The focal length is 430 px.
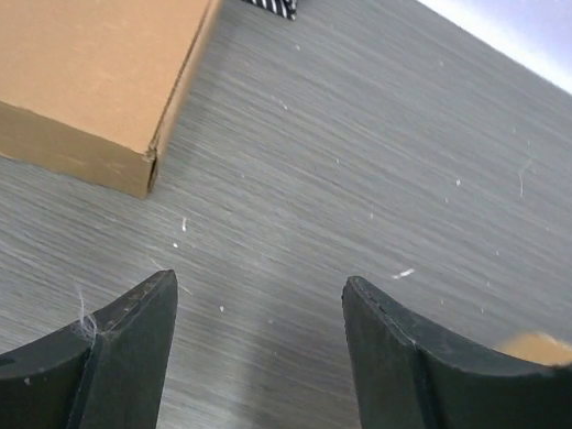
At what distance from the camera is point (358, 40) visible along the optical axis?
45.0 cm

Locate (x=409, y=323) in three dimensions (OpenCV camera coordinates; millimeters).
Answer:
(28, 25, 99)

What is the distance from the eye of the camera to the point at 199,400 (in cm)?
27.1

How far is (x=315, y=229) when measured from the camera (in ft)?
1.150

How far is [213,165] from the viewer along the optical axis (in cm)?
33.7

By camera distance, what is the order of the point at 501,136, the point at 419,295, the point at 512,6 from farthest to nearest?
the point at 512,6, the point at 501,136, the point at 419,295

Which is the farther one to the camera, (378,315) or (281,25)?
(281,25)

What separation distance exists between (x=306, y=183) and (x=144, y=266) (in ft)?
0.489

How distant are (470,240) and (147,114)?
0.307m

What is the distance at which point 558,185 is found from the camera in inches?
19.07

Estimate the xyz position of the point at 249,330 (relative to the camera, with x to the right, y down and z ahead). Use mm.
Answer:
(-26, 82, 300)

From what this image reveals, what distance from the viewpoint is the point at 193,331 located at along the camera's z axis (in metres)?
0.286

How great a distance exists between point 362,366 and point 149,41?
249 mm

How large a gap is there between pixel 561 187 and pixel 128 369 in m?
0.520

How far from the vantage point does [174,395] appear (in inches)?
10.52

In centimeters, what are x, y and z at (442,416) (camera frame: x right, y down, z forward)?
(2.5, 3.2, 6.8)

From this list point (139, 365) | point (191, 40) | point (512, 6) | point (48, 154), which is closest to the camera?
point (139, 365)

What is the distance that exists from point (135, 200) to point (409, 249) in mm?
230

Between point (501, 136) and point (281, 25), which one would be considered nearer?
point (281, 25)

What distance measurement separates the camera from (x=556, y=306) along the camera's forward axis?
1.370 ft

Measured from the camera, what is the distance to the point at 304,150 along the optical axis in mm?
375

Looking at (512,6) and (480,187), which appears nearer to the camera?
(480,187)

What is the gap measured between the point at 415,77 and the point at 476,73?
93mm
